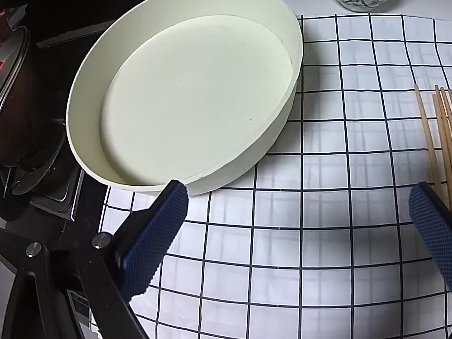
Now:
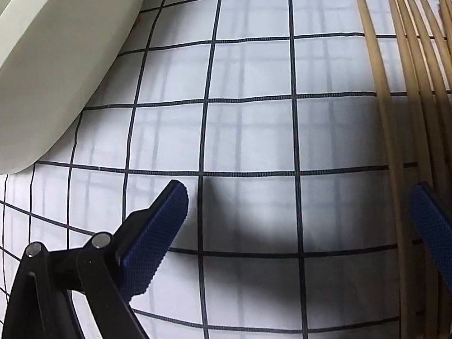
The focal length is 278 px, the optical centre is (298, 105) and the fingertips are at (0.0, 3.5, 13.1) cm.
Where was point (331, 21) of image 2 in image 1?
[404, 110]
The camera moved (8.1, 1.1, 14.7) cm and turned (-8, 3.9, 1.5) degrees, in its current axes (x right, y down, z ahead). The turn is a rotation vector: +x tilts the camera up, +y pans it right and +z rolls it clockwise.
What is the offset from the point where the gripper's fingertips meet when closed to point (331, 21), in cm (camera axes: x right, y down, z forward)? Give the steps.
Match in image 1: (404, 110)
Lens distortion: too large to triangulate
Depth: about 16.3 cm
Right of the camera: about 2.0 cm
Down from the camera: about -5.1 cm
Offset = (right, down, depth) - fingertips = (2.0, -5.1, 16.3) - (0.0, 3.5, 13.1) = (2.0, -8.6, 3.2) cm
If I closed now, would that point be between the fingertips? no
